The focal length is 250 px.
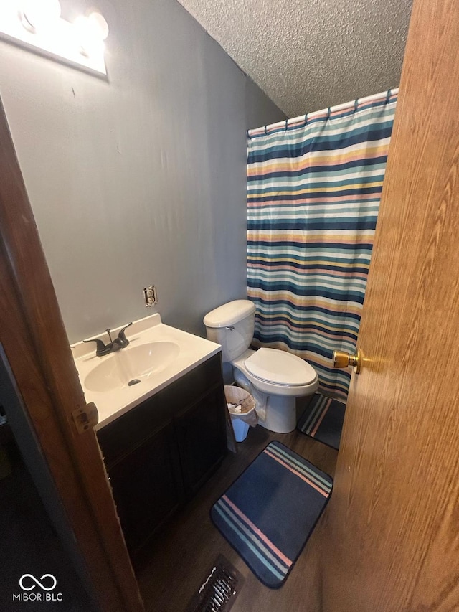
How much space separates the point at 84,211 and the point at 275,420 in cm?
161

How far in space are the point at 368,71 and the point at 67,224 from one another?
1885mm

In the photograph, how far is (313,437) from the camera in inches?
65.3

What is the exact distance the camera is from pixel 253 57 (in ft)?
4.82

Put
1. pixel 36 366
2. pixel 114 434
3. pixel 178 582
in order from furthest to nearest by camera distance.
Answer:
pixel 178 582, pixel 114 434, pixel 36 366

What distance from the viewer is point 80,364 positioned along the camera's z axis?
3.58 ft

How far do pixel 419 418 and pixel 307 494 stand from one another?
1299mm

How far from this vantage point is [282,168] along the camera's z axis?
1685 millimetres

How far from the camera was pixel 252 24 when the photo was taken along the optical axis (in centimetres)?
127

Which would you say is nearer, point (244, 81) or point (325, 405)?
point (244, 81)

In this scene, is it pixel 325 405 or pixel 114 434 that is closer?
pixel 114 434

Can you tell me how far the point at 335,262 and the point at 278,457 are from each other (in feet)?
4.15

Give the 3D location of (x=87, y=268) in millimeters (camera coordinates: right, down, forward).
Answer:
(-626, -165, 1114)

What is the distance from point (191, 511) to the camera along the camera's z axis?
1.27 metres

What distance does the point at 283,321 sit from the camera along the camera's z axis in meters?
2.01

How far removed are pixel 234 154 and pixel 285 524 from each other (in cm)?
213

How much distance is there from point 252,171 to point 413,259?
5.43 ft

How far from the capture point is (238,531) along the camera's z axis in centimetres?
118

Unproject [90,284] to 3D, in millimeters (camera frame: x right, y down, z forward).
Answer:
(-626, -97, 1136)

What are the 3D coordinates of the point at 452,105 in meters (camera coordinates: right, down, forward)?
(0.28, -0.25, 0.32)

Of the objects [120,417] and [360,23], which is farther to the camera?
[360,23]

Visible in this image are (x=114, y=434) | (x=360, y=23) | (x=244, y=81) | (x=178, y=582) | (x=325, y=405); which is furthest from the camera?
(x=325, y=405)

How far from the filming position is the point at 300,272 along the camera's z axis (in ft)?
5.88
